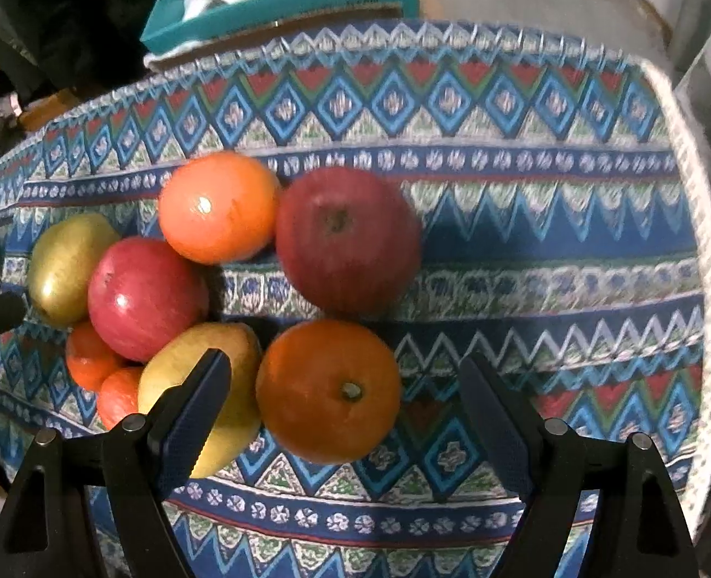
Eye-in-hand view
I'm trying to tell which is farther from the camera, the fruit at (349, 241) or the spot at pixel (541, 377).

spot at pixel (541, 377)

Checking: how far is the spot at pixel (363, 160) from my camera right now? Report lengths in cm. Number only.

19.1

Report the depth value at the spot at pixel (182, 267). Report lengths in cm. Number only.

15.7

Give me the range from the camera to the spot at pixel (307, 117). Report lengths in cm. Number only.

19.7

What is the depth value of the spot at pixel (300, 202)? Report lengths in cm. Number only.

13.6

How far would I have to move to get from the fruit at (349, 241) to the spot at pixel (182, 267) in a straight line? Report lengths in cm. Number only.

9.1

